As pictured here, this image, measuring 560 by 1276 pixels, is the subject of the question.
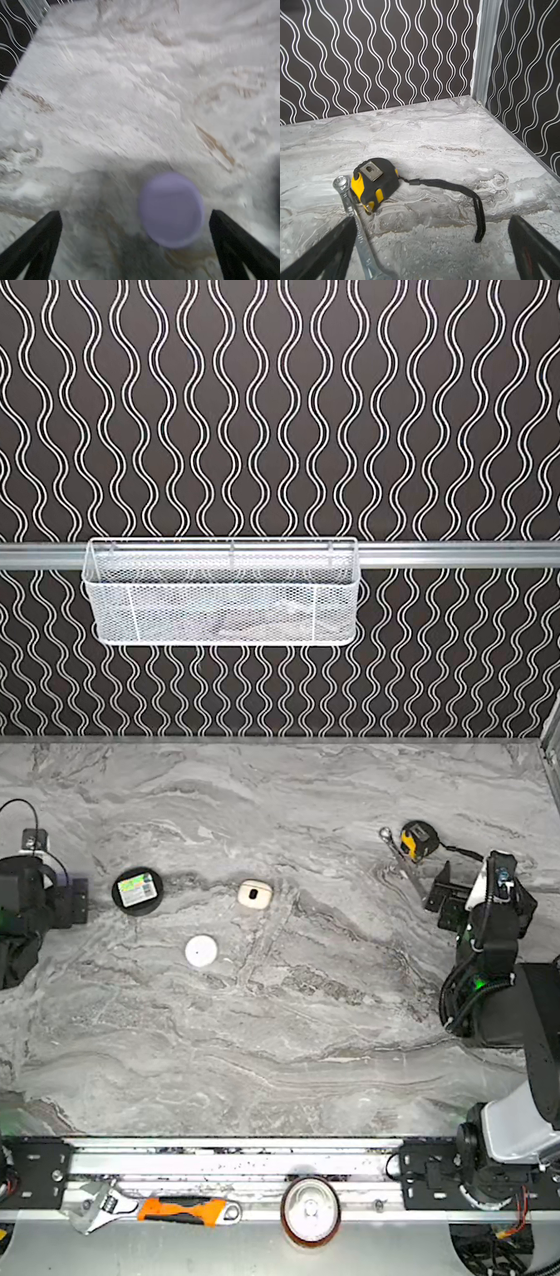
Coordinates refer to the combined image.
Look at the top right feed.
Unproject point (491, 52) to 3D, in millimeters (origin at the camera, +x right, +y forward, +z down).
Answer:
(209, 434, -238)

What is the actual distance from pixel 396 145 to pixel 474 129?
6.94 inches

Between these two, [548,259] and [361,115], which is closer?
[548,259]

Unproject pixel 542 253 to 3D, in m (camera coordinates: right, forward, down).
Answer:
(0.054, 0.065, 0.047)

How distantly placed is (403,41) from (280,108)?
0.374 meters

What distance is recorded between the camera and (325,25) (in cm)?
38.3

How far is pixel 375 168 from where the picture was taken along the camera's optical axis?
0.784 feet

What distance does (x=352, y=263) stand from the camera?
0.086 m

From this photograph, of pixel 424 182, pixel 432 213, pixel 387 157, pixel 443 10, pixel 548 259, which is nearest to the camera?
pixel 548 259

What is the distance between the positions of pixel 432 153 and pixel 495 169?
0.116 meters

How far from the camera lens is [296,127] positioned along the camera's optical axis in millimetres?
414

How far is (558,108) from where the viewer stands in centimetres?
25.6

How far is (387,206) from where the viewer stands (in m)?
0.228

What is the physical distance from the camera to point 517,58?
338 mm

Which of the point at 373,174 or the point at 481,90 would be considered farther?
the point at 481,90

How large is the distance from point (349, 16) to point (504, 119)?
458mm

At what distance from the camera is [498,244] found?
0.576 feet
